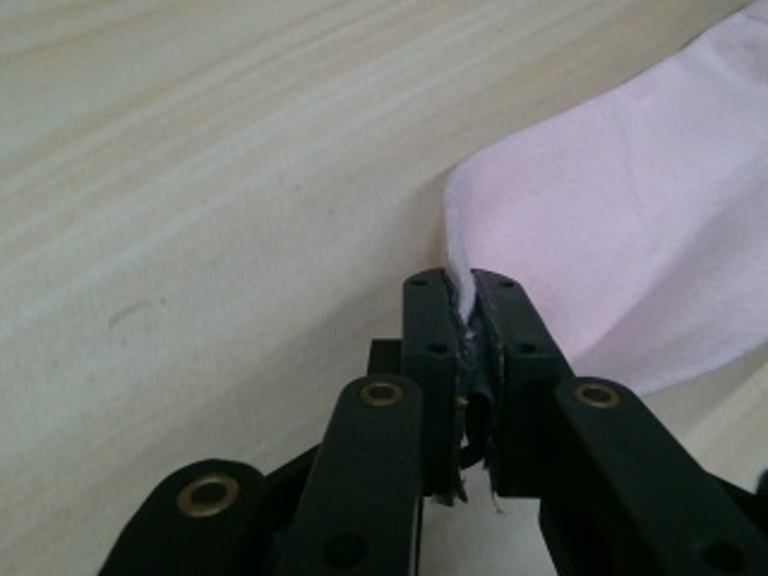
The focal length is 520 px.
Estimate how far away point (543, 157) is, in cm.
12.5
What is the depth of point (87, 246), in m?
0.114
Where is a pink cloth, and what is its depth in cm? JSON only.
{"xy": [687, 207], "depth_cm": 12.9}
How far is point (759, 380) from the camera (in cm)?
13.0
